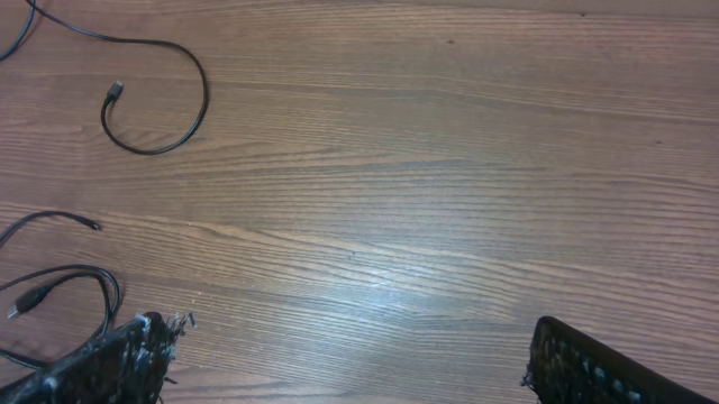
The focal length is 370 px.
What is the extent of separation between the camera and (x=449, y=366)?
38.9cm

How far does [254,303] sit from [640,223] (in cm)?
46.3

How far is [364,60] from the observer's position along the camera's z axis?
52.4 cm

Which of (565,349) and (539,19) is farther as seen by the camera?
(539,19)

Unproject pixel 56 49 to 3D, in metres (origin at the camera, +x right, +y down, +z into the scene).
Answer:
(-0.472, -0.237, 0.568)

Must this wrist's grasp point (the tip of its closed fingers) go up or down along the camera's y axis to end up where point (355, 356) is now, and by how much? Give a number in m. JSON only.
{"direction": "down", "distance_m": 0.136}

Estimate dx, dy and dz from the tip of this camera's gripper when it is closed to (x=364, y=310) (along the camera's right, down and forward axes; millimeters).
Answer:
(10, 90, 318)

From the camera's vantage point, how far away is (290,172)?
0.474 meters

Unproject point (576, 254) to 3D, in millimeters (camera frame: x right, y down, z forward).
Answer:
(255, 62, 418)

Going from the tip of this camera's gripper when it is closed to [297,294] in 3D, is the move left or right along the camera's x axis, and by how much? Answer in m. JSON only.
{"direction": "left", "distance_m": 0.068}

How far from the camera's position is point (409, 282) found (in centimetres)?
42.0

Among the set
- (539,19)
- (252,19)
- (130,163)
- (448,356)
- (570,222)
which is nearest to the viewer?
(448,356)

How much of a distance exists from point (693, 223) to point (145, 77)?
748 millimetres

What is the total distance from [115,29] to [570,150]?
69.8cm

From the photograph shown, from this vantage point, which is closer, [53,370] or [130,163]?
[53,370]

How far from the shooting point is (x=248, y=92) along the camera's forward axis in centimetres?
51.8

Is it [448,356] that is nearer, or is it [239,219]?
[448,356]

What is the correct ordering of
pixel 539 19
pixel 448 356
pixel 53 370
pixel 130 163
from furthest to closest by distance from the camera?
pixel 539 19, pixel 130 163, pixel 448 356, pixel 53 370

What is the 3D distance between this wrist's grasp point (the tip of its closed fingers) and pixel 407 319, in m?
0.332

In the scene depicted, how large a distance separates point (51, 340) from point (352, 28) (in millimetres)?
564

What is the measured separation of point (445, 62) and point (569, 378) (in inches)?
19.74

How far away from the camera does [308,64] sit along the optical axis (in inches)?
20.80

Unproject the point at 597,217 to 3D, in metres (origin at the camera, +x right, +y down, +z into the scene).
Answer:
(0.287, 0.020, 0.430)

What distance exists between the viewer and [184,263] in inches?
17.46

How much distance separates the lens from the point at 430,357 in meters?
0.393

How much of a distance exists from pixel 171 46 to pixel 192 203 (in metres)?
0.267

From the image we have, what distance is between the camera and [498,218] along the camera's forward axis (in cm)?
43.8
